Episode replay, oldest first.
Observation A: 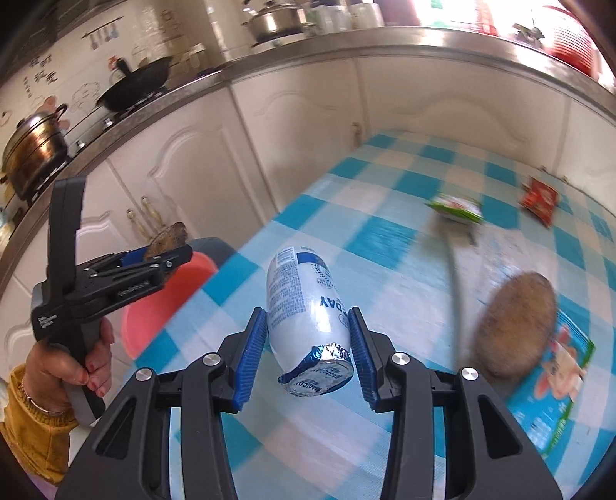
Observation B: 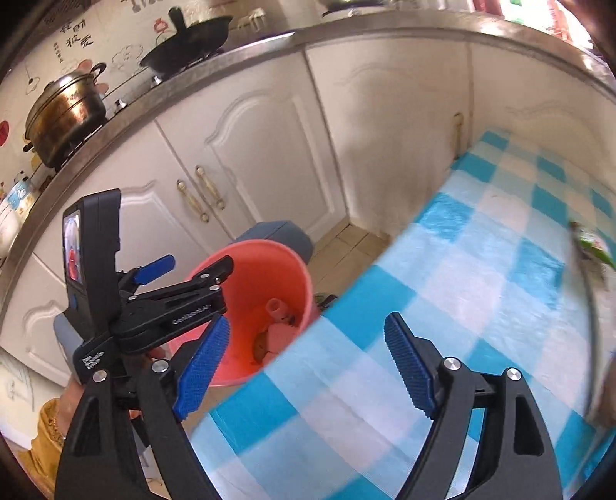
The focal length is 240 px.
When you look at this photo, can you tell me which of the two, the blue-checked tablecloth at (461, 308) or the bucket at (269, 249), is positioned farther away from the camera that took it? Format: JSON {"result": "bucket"}
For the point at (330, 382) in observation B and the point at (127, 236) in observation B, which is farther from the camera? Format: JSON {"result": "point at (127, 236) in observation B"}
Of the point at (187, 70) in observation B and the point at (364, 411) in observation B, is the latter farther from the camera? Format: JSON {"result": false}
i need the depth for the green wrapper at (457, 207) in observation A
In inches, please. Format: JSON {"result_in": 7.3}
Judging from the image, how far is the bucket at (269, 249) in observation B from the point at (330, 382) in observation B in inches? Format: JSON {"result_in": 9.5}
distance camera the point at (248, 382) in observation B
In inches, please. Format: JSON {"result_in": 5.6}
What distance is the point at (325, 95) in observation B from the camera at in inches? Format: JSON {"result_in": 21.3}
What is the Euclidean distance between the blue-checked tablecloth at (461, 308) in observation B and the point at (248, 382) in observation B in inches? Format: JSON {"result_in": 6.1}
